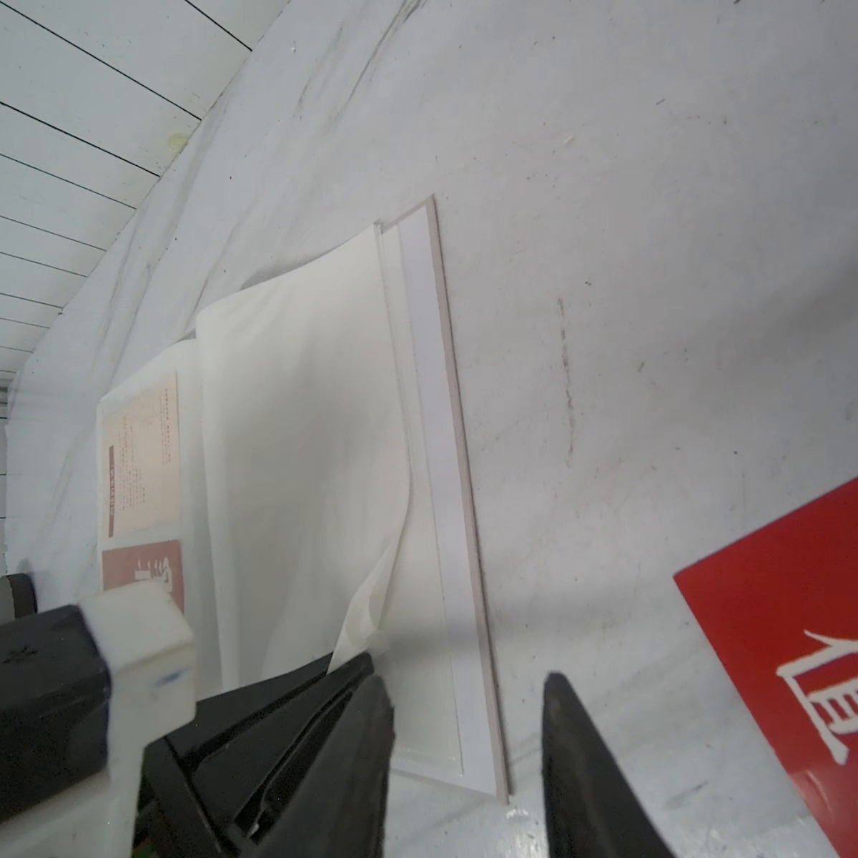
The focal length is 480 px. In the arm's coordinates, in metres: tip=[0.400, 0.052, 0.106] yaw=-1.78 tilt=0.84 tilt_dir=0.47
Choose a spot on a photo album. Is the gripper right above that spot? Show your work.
Photo album: at (299, 445)
Going straight down, the gripper lands at: (614, 620)
Offset right in the image ≈ -0.175 m
Offset up in the image ≈ 0.069 m
Image right, in the arm's axes = (cos(yaw), sin(yaw)) = (cos(-1.78), sin(-1.78)) = (-0.208, -0.978)
Image up, in the arm's axes = (-sin(yaw), cos(yaw)) = (0.978, -0.208)
Move = offset right × image right + offset up × image up = -0.175 × (-0.208, -0.978) + 0.069 × (0.978, -0.208) = (0.104, 0.157) m
Target = tip + move = (0.400, 0.052) + (0.104, 0.157) = (0.504, 0.209) m
Length of the move = √(0.104² + 0.157²) = 0.188 m
Lined up (within 0.02 m)? 0.188 ≥ 0.02, so no
